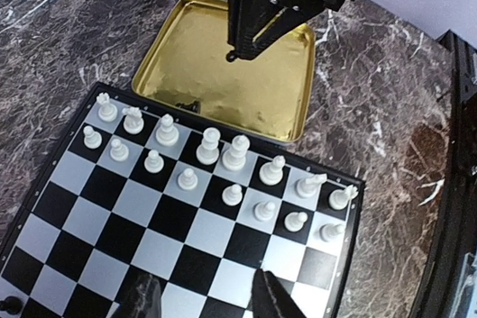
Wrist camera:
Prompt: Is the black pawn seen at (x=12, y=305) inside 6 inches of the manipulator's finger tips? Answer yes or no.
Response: No.

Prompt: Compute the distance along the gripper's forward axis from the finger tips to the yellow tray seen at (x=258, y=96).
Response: 24 centimetres.

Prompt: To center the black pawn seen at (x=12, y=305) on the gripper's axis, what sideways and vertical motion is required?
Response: Left 15 centimetres; down 12 centimetres.

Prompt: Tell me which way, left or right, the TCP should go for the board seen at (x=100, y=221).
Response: Left.

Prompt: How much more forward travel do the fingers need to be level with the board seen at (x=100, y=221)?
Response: 12 centimetres.

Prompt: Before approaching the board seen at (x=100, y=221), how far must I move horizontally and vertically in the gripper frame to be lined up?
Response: Left 8 centimetres; down 8 centimetres.

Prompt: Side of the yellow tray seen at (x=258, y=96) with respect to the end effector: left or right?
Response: Right.

